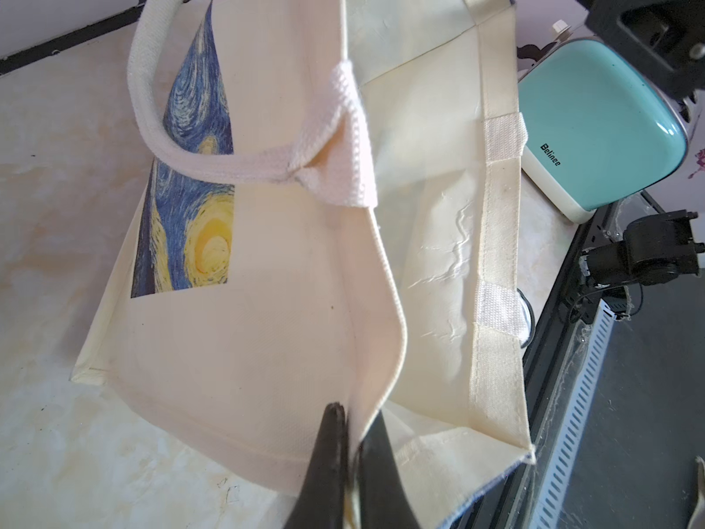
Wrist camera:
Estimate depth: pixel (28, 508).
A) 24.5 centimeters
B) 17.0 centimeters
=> A
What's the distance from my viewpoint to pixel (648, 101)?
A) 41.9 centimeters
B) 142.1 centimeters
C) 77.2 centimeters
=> A
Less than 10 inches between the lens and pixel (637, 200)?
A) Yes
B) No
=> B
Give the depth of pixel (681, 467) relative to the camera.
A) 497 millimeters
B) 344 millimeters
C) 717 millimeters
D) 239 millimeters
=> A
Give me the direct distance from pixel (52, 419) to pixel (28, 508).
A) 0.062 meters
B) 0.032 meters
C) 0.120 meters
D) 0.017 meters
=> A
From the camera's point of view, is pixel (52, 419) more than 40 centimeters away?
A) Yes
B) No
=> B
